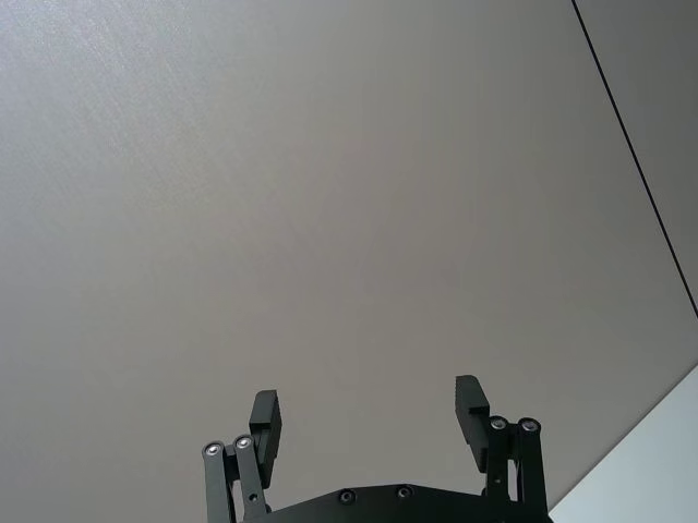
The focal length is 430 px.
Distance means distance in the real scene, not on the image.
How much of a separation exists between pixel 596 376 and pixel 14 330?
0.52 metres

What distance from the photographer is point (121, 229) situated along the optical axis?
1.012 feet

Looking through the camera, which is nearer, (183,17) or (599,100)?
(183,17)

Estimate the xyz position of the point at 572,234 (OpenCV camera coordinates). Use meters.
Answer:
(0.228, -0.021, 0.440)

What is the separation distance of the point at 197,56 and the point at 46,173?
138mm

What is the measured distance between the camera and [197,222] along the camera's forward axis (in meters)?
0.33

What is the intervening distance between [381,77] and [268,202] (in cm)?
14.8

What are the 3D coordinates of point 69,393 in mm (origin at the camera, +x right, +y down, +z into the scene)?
(-196, 97, 296)

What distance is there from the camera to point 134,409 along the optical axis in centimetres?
30.9

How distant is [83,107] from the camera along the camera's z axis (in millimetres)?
302

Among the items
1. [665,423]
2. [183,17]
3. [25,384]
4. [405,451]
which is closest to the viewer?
[25,384]

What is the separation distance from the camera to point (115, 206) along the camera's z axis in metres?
0.31

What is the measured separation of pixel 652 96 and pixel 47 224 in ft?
1.97

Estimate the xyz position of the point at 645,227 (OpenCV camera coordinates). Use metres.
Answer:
(0.328, -0.031, 0.474)

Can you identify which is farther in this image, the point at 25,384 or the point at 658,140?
the point at 658,140

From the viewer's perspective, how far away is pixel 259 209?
0.34 metres

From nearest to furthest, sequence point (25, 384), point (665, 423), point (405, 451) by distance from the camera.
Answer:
point (25, 384)
point (405, 451)
point (665, 423)

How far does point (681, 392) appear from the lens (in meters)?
0.48

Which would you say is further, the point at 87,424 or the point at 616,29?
the point at 616,29

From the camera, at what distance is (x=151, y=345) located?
0.31m

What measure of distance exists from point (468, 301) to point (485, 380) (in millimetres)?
79

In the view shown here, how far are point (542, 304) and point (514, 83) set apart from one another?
0.22 metres

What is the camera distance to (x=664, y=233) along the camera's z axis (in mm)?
486
